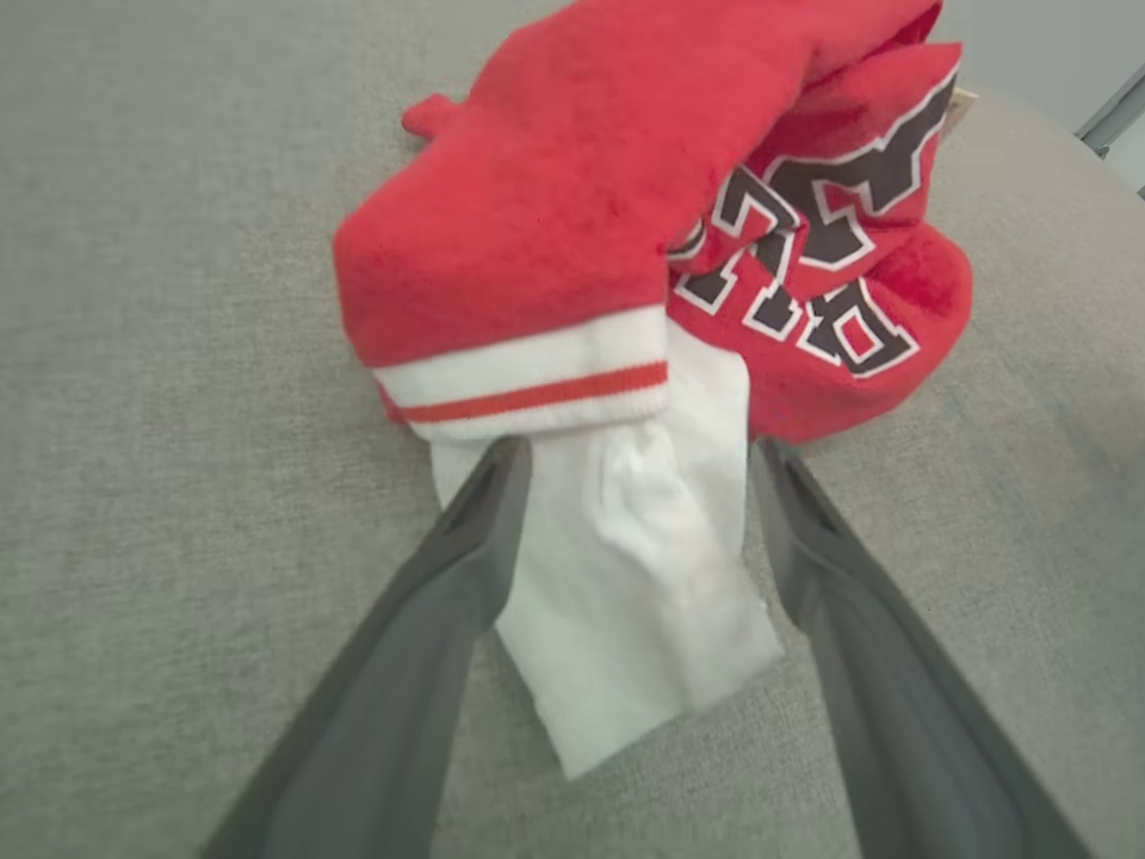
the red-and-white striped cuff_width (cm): 1.7
